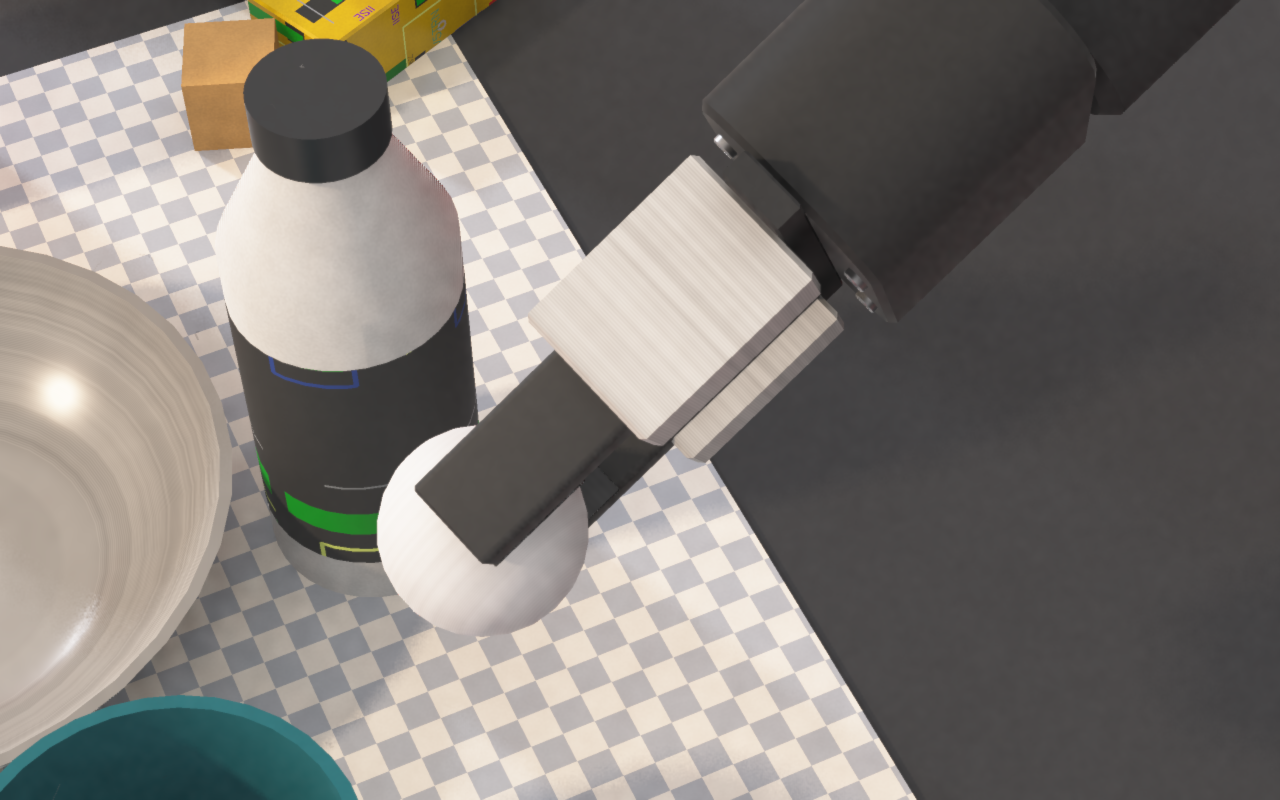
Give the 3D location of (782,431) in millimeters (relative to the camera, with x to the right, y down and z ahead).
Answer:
(37, 8, 656)

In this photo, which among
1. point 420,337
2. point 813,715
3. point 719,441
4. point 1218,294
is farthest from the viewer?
point 1218,294

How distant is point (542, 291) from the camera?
684 mm

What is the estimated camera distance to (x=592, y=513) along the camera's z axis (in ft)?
1.61

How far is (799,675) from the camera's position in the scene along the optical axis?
60.7 centimetres

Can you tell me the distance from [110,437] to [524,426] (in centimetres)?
22.8

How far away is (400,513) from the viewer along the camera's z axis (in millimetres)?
460

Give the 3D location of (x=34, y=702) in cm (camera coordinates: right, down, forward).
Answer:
(-14.3, 7.2, 59.4)

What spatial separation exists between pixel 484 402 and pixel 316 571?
0.07 meters

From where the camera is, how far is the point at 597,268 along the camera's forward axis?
431mm

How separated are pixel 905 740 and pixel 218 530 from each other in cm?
17.0

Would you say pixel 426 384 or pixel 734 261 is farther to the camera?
pixel 426 384

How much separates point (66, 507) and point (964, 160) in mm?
299

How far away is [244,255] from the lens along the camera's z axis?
543 mm

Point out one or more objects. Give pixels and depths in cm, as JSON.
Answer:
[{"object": "block", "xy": [222, 78], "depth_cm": 70.1}]

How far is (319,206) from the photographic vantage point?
52.9 cm

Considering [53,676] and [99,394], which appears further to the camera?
[99,394]

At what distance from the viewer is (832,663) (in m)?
0.61
